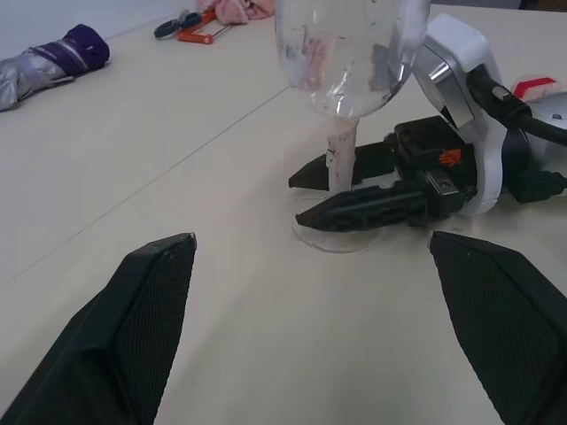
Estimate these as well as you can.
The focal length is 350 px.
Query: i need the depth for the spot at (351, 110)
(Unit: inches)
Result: 6.2 inches
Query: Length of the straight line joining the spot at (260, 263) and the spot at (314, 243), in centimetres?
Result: 3.7 centimetres
